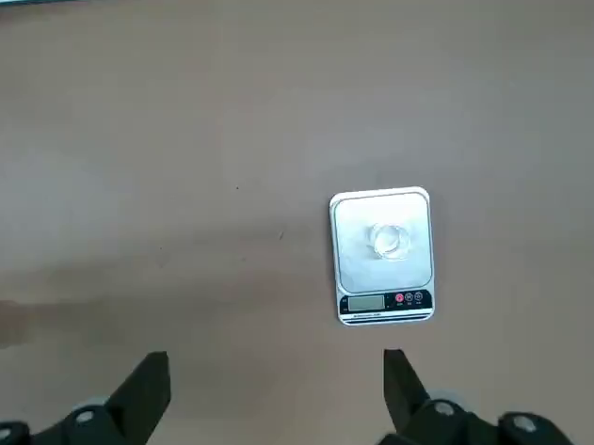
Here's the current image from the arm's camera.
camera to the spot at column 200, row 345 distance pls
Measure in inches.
23 in
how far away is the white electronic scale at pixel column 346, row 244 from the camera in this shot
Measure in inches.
21 in
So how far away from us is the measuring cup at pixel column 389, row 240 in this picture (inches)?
21 in
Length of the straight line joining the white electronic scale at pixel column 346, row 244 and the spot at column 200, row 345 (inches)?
11 in
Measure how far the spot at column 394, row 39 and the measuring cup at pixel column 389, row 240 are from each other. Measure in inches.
12 in
